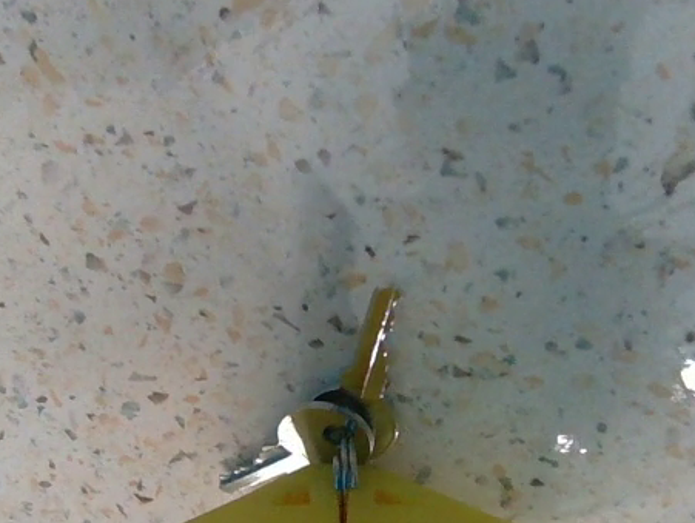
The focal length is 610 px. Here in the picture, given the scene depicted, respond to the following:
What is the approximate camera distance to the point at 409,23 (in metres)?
0.073

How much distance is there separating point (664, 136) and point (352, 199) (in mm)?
38

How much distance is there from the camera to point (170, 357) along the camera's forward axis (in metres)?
0.096

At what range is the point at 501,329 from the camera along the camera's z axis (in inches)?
3.23

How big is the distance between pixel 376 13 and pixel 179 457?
77 millimetres

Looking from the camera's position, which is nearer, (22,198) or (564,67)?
(564,67)

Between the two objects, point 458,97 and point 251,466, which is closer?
point 458,97

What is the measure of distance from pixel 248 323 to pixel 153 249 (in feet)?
0.060

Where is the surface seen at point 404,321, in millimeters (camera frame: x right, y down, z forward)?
(8, 8, 85)

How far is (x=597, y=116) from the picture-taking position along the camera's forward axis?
71 mm

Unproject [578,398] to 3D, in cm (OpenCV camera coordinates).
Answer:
(3.2, 1.9, 8.3)

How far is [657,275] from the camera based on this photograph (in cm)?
7.5

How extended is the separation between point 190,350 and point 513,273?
0.051 m

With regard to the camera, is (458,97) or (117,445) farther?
(117,445)

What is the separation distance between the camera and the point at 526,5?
0.069 meters

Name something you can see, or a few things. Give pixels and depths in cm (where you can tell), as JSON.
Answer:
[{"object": "key", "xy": [375, 337], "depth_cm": 8.6}, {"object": "small ring", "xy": [345, 462]}]

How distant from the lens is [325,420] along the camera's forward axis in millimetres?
90

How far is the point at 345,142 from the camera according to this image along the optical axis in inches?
3.11
